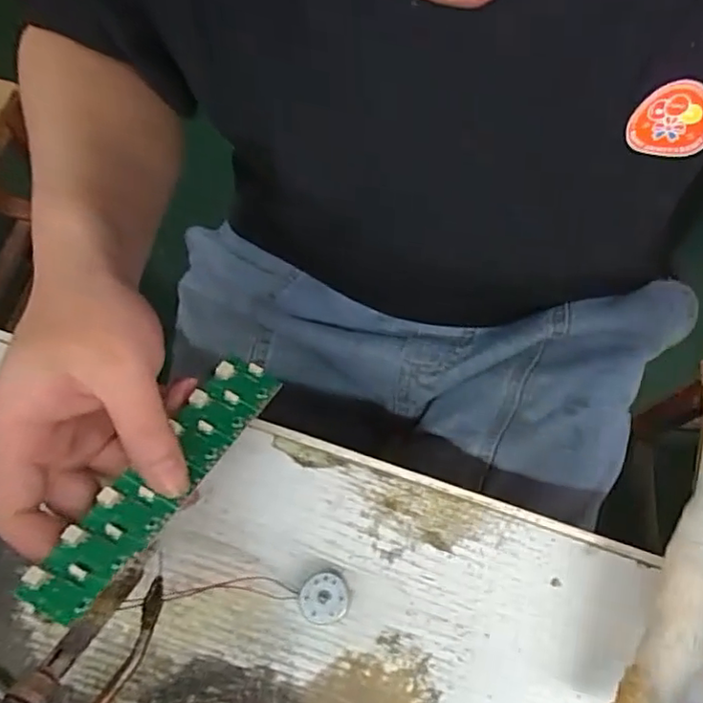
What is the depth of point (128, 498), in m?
0.271
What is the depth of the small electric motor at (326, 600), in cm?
29.5
